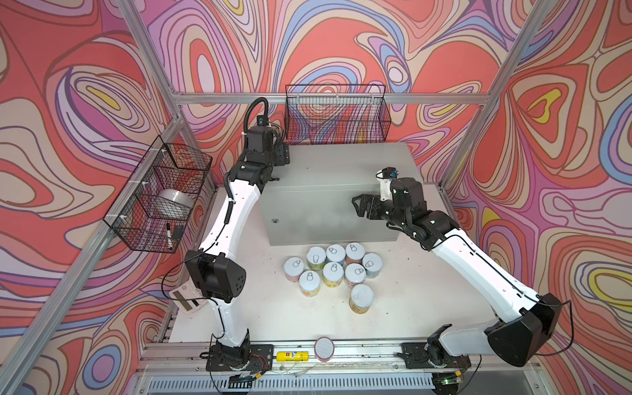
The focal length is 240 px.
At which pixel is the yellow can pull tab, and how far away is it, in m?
(309, 282), 0.854 m
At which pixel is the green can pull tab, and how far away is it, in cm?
(316, 256), 91.2 cm
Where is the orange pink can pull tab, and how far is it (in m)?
(353, 250), 0.930 m
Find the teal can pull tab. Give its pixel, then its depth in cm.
(335, 252), 92.5 cm
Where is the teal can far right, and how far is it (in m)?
(373, 263), 0.900 m
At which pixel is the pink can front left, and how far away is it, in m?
(293, 266), 0.891 m
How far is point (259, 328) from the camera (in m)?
0.85
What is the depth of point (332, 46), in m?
0.82
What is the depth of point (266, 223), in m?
0.89
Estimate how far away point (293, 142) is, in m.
1.10
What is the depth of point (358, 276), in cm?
86.9
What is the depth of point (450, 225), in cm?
52.2
